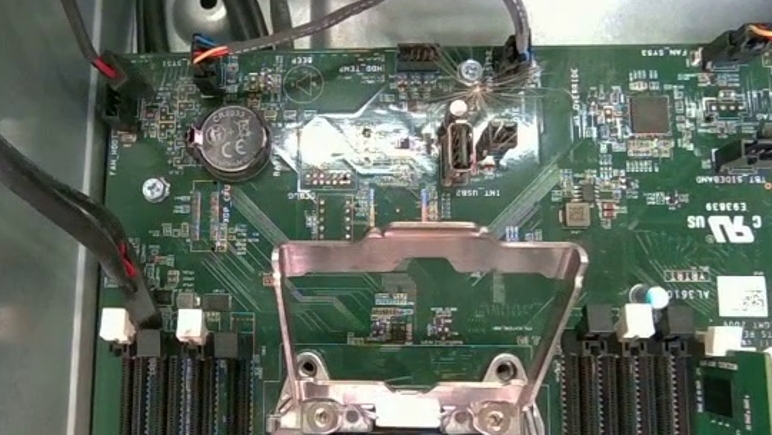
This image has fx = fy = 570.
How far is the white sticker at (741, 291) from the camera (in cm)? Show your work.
Actual span ≈ 1.1 cm
Opposite edges: (741, 276), (741, 316)
Apparent span = 316 - 276 = 40 px
Distance = focal length * actual span / apparent span = 570 * 1.1 / 40 = 15.7 cm
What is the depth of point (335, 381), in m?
0.159
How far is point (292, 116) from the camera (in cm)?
17.1
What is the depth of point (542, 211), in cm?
16.4
